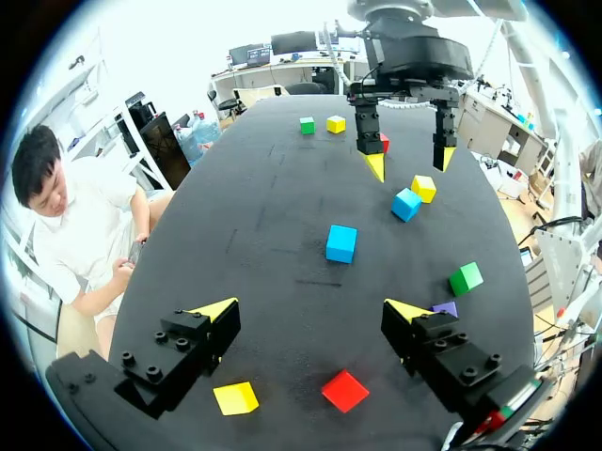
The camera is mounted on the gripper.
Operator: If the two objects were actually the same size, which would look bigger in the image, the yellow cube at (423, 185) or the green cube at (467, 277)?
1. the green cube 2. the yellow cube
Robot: 1. the green cube
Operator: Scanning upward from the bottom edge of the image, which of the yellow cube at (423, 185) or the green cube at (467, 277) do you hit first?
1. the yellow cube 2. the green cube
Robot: 2. the green cube
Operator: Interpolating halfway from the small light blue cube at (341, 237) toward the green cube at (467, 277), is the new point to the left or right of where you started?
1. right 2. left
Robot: 1. right
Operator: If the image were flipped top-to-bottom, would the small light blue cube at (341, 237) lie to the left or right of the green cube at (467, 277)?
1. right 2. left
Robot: 2. left
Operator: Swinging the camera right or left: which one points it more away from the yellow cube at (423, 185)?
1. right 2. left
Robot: 2. left
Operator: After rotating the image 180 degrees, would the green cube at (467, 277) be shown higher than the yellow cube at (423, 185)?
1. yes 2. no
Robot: 1. yes
